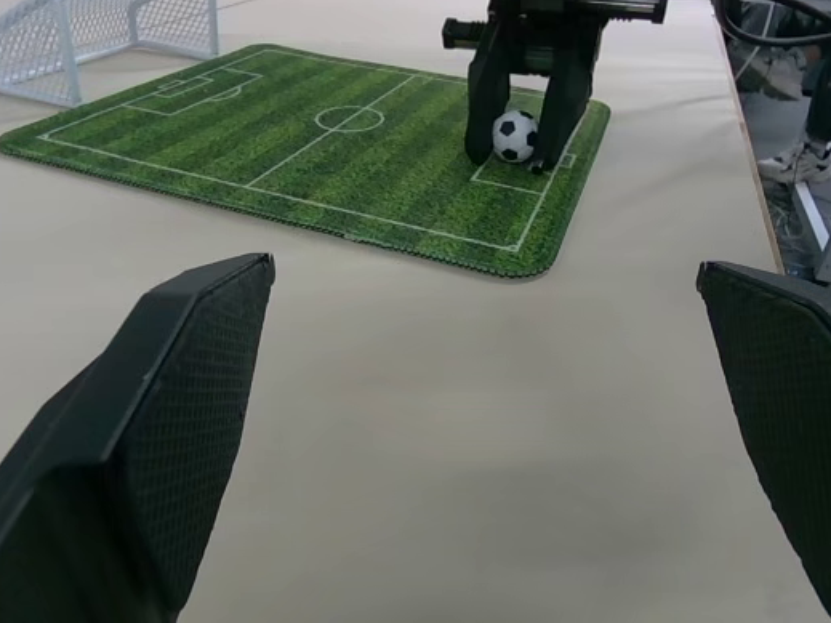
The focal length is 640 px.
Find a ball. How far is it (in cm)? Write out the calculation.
Pixel: (516, 138)
Opposite edges: (509, 161), (518, 111)
Size in pixels = sqrt((518 - 509)^2 + (161 - 111)^2) = 51 px
Physical size: about 2.1 cm
Depth = focal length * physical size / size in pixels = 640 * 2.1 / 51 = 26.4 cm
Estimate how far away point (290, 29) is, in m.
0.45
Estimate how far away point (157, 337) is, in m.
0.07
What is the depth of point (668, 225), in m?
0.23
